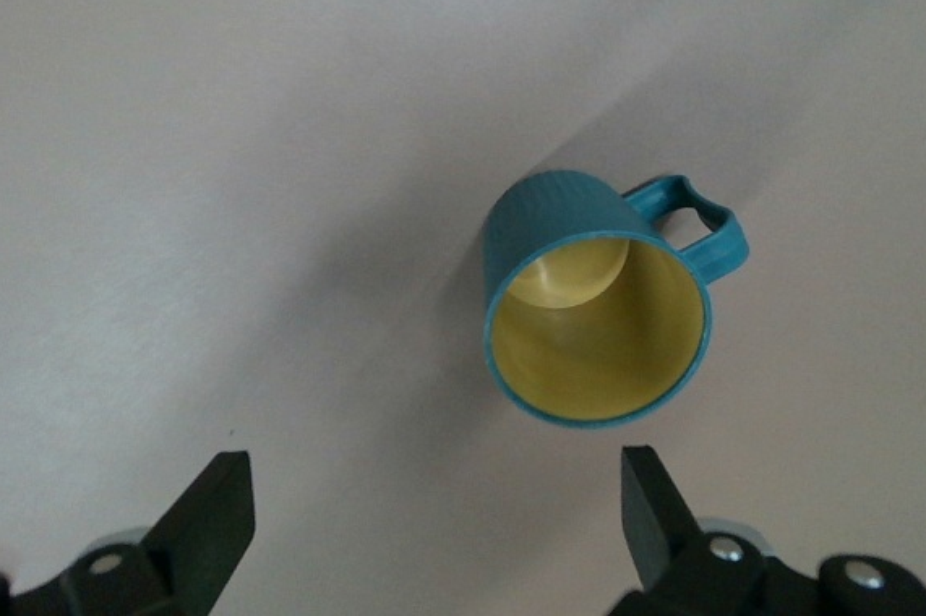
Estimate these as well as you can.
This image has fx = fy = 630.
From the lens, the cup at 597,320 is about 12.2 inches away.
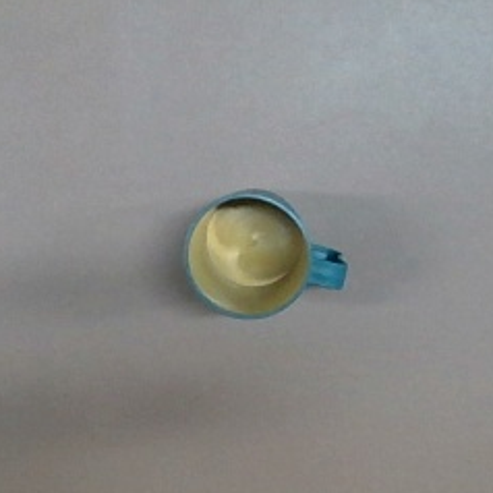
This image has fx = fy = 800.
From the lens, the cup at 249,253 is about 24.1 inches away.
